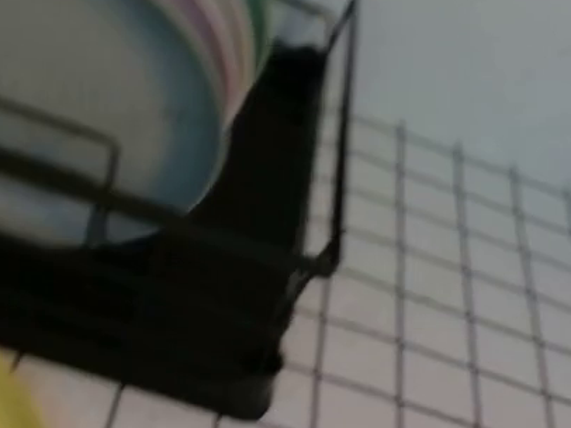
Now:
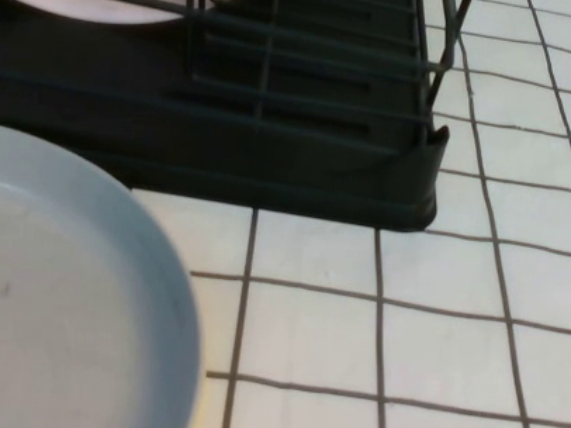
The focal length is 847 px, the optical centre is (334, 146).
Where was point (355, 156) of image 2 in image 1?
[210, 358]
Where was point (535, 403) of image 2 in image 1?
out of view
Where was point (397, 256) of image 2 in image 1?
out of view
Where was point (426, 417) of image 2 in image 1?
out of view
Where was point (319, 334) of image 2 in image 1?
out of view
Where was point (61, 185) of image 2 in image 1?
out of view
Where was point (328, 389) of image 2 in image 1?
out of view
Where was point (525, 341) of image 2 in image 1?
out of view
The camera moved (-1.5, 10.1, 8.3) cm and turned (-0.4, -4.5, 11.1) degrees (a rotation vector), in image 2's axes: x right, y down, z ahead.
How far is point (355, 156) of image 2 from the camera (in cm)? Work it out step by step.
Match in image 1: (210, 358)
Lens distortion: small
With the camera's turn undone = (210, 358) rotated by (0.4, 4.5, -11.1) degrees = (319, 364)
Parallax in y = 364 - 156 = 208 px
Pixels from centre = 364 - 146 = 218 px
Depth = (focal length * move down - pixels from centre * move ahead) / parallax = (847 * 10.1 - 218 * 8.3) / 208 = (8554.7 - 1809.4) / 208 = 6745.3 / 208 = 32.4 cm
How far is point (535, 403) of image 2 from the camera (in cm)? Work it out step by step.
Match in image 1: out of view, so can't triangulate
Depth by eye ≈ 28.9 cm
